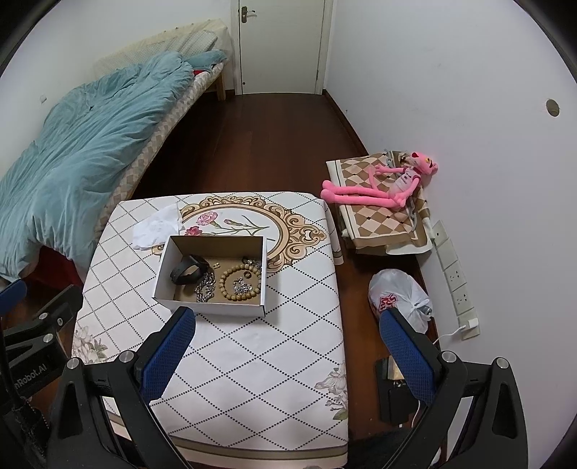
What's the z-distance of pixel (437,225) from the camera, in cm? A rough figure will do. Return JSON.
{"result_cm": 69}

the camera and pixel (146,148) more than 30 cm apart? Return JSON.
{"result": true}

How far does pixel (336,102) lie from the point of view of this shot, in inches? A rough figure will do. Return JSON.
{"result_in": 66}

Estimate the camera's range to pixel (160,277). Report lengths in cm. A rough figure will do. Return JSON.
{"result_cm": 32}

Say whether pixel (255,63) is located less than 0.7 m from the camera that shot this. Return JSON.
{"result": false}

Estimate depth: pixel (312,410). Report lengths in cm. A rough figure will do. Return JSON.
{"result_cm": 28}

